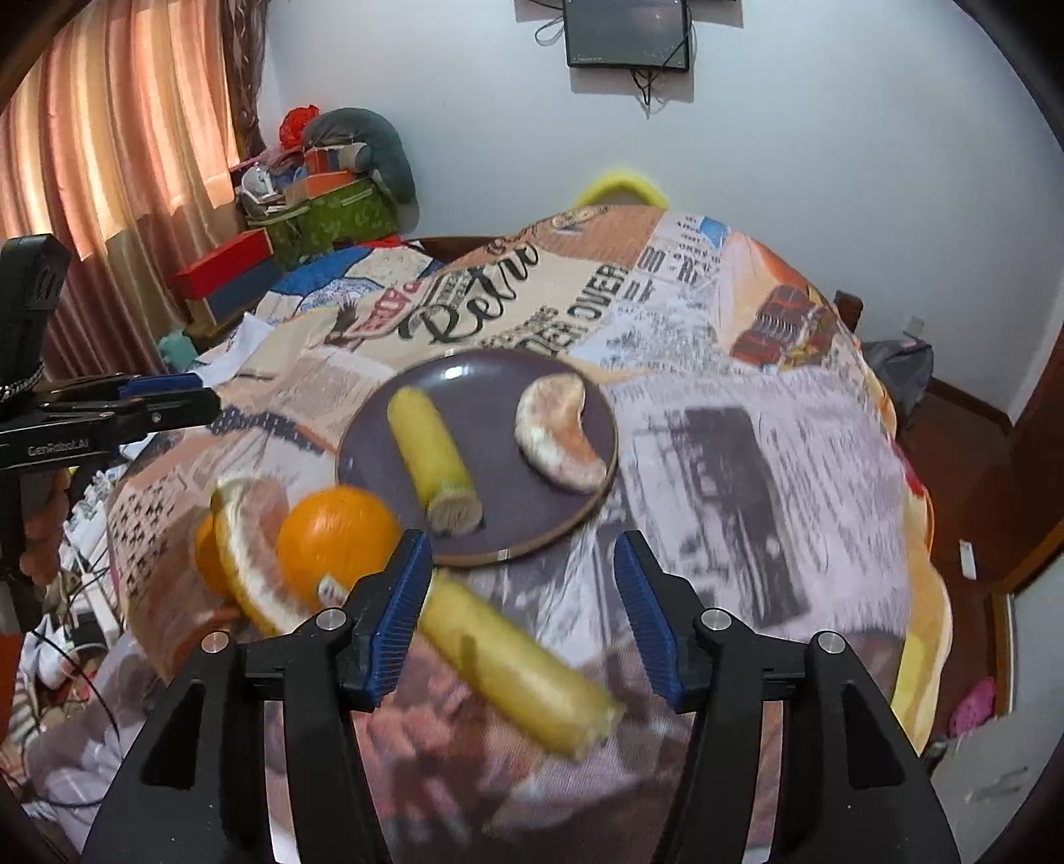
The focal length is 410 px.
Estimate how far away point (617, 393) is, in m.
0.316
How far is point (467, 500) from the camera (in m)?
0.226
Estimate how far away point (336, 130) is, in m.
1.203
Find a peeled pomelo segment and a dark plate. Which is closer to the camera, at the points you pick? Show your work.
Peeled pomelo segment: at (548, 430), depth ≈ 26.5 cm
Dark plate: at (474, 388), depth ≈ 32.4 cm
Compare the depths: 26.5 < 32.4
Closer: peeled pomelo segment
